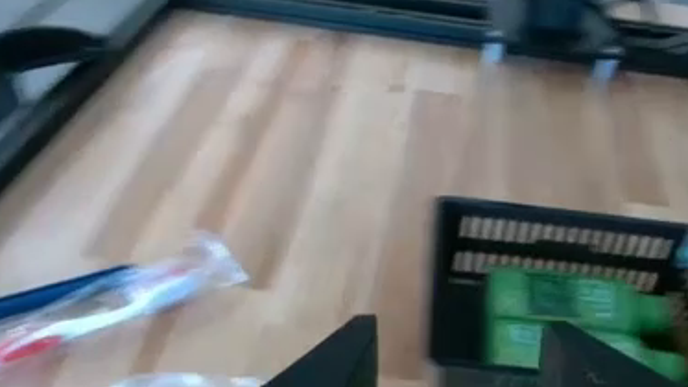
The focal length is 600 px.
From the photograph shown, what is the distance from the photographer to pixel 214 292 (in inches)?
13.58

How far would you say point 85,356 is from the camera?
1.015 feet

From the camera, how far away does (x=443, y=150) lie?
457mm

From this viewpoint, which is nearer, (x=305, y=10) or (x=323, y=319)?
(x=323, y=319)

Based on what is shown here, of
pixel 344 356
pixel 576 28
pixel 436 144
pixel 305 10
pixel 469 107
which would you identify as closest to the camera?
pixel 344 356

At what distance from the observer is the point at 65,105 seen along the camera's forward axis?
463 millimetres

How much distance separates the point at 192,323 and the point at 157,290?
0.03m

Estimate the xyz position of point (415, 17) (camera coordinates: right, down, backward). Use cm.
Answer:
(7.2, -17.1, -59.8)

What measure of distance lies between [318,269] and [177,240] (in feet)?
0.29

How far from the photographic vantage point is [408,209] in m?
0.40

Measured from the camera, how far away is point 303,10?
1.981ft

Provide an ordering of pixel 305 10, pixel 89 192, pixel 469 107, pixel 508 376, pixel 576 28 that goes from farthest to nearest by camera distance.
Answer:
pixel 305 10 → pixel 576 28 → pixel 469 107 → pixel 89 192 → pixel 508 376

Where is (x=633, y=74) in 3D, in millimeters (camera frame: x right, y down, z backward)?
(279, -115, -560)

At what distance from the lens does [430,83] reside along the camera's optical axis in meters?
0.53

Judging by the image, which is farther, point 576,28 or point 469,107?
point 576,28

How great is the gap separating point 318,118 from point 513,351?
0.26 meters

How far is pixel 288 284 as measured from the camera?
34.9 cm

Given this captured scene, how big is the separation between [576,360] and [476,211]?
24.8cm

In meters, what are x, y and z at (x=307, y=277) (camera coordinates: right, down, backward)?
(-0.021, 0.050, -0.355)

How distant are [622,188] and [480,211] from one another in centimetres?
16.6

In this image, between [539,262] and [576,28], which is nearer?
[539,262]

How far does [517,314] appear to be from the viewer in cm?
30.3

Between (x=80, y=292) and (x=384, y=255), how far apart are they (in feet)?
0.56
